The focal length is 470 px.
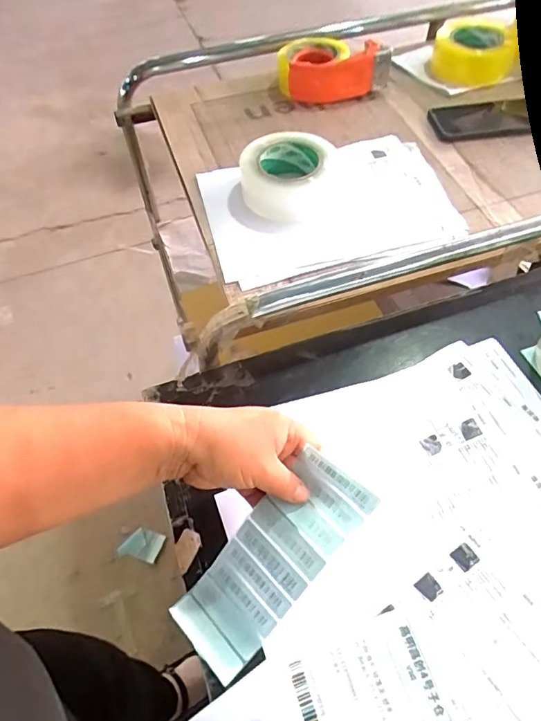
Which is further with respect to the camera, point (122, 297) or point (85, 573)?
point (122, 297)

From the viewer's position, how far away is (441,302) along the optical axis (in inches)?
22.73

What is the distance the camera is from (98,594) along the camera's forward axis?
4.013ft

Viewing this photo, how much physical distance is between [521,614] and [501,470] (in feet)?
0.40

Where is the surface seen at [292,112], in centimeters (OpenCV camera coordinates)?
(3.6, -39.4, 75.4)

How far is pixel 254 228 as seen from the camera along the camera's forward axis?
2.060 ft

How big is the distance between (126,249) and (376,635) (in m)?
1.84

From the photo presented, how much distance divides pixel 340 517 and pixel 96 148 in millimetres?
2330

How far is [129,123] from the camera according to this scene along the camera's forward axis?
0.84 metres

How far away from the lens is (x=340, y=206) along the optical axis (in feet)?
1.93

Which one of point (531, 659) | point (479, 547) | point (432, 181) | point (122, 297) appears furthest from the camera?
point (122, 297)

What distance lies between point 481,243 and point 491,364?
0.14 metres

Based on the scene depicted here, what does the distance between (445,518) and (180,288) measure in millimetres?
670

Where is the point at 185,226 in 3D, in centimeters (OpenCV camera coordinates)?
(-18.3, -28.6, 101.5)

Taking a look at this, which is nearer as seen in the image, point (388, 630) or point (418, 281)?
point (388, 630)

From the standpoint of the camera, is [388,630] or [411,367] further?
[411,367]

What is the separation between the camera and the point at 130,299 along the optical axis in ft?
6.14

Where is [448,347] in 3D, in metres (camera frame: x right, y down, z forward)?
(0.199, -0.014, 0.530)

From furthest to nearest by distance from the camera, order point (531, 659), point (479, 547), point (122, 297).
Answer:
point (122, 297), point (479, 547), point (531, 659)

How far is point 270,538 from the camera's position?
1.251 feet

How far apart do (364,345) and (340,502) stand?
0.743 feet

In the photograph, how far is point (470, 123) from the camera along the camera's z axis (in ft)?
2.37

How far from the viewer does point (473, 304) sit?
22.55 inches
